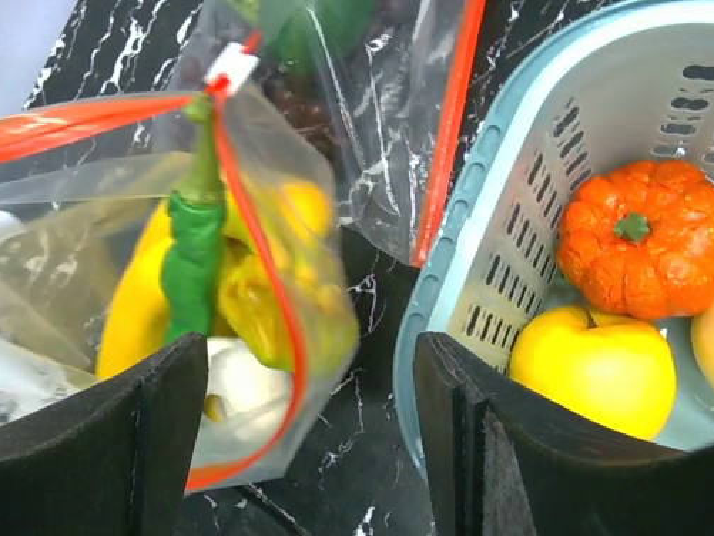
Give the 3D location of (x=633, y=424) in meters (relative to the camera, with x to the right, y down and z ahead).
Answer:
(0.129, 0.073, 0.261)

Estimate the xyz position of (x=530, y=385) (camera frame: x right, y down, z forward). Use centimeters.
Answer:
(8.7, 5.9, 28.2)

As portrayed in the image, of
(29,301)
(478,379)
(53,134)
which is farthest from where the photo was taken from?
(29,301)

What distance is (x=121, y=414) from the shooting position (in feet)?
0.29

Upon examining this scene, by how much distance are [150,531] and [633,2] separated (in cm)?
21.8

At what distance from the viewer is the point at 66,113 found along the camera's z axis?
0.520 feet

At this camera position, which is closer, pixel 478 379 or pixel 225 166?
pixel 478 379

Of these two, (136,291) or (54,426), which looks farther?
(136,291)

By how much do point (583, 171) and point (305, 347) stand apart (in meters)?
0.17

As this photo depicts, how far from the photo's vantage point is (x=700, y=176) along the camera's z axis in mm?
260

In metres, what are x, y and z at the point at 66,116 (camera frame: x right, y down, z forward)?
(-0.083, -0.043, 0.158)

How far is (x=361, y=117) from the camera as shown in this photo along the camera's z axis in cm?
34.8

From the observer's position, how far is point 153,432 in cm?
10.2

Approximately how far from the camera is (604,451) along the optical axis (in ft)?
0.22

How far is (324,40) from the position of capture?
332mm

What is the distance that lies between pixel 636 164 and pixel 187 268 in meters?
0.21

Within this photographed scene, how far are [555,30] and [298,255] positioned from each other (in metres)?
0.28

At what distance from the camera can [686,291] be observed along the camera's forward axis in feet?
0.82

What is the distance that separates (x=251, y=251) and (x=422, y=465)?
0.318 feet

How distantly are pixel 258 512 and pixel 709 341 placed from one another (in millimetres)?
310

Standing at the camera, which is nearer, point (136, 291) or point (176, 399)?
point (176, 399)

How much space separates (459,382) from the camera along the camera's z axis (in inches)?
4.14

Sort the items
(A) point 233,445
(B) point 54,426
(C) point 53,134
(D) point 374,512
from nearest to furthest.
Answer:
(B) point 54,426, (C) point 53,134, (A) point 233,445, (D) point 374,512
